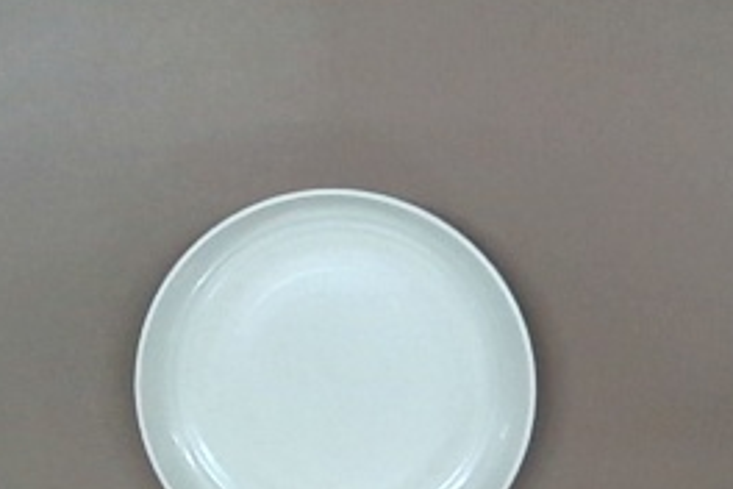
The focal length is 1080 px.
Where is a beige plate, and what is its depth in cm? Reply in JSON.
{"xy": [340, 387], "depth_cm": 55.0}
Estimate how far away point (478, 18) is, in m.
0.536
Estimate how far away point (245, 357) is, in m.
0.550
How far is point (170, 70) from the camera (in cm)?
54.4
